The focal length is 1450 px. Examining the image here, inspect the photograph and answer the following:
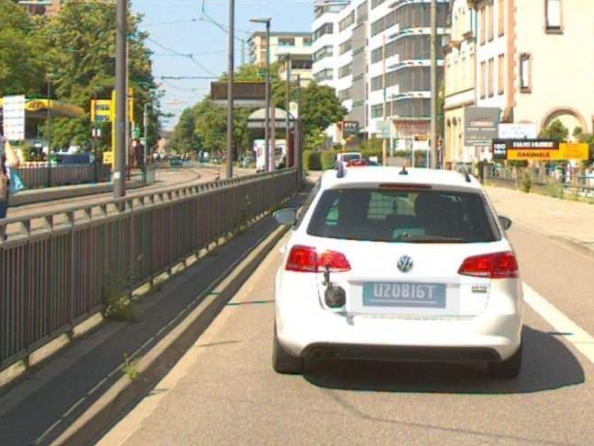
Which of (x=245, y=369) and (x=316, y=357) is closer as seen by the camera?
(x=316, y=357)

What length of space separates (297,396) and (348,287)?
1056 mm

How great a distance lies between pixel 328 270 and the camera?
361 inches

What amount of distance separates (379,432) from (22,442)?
2038mm

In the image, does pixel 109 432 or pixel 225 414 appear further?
pixel 225 414

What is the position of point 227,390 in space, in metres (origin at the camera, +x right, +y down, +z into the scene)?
(-0.46, 1.08, 10.00)

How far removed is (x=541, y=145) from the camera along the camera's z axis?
234ft

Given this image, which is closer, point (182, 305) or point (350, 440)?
point (350, 440)

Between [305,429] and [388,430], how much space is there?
512 mm

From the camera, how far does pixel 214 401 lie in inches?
383

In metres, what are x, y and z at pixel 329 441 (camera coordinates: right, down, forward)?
(0.18, 1.14, 8.11)

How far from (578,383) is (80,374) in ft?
11.8

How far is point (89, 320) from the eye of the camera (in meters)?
11.6

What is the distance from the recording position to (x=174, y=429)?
8.50 metres

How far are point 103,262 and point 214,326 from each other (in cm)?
181

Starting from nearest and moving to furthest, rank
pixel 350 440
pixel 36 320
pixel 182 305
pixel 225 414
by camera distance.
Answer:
pixel 350 440, pixel 225 414, pixel 36 320, pixel 182 305

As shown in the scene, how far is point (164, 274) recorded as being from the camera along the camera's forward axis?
16079 mm

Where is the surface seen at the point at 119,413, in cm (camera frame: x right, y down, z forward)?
(-102, 104, 860)

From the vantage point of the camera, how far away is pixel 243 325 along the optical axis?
1380cm

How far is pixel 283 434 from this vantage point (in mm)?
8623

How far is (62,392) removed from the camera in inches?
359

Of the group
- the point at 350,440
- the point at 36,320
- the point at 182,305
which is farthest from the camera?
the point at 182,305

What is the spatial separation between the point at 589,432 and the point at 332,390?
226cm
